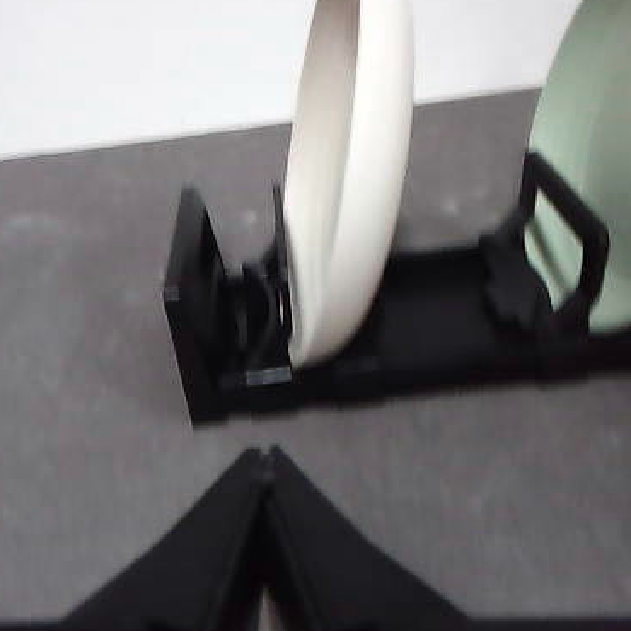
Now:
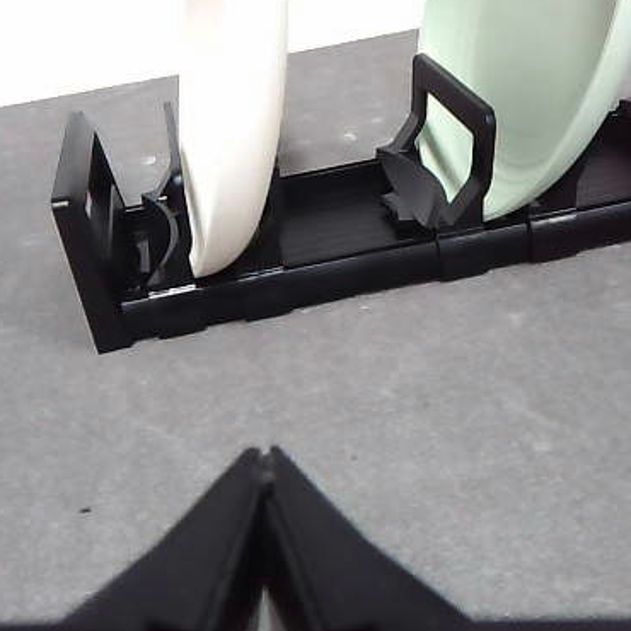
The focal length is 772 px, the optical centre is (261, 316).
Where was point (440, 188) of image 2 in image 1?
[545, 289]
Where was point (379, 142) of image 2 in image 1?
[483, 221]
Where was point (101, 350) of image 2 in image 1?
[195, 424]
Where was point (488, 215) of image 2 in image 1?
[595, 329]
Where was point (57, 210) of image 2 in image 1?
[169, 297]
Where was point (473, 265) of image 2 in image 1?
[574, 374]
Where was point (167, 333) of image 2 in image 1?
[260, 414]
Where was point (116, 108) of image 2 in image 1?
[223, 157]
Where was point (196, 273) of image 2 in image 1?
[295, 365]
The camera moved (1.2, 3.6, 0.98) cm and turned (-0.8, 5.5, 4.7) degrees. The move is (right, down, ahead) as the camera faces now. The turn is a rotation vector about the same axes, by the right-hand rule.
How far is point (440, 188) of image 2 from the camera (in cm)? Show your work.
In image 1: (545, 289)
Lens distortion: small
Corrected for the turn = (545, 289) rotated by (0.8, -5.5, -4.7) degrees = (460, 260)
Shift in y = 260 − 188 = 72 px
Pixels from centre = 260 − 316 = -56 px
Depth = (focal length × move down − pixels from centre × move ahead) ÷ shift = (772 × 3.6 − (-56) × 0.98) ÷ 72 = (2779.2 − (-54.88)) ÷ 72 = 2834.08 ÷ 72 = 39.4 cm
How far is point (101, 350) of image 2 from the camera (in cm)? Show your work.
In image 1: (195, 424)
Lens distortion: small
Corrected for the turn = (195, 424) rotated by (0.8, -5.5, -4.7) degrees = (129, 422)
Shift in y = 422 − 350 = 72 px
Pixels from centre = 422 − 316 = 106 px
Depth = (focal length × move down − pixels from centre × move ahead) ÷ shift = (772 × 3.6 − 106 × 0.98) ÷ 72 = (2779.2 − 103.88) ÷ 72 = 2675.32 ÷ 72 = 37.2 cm
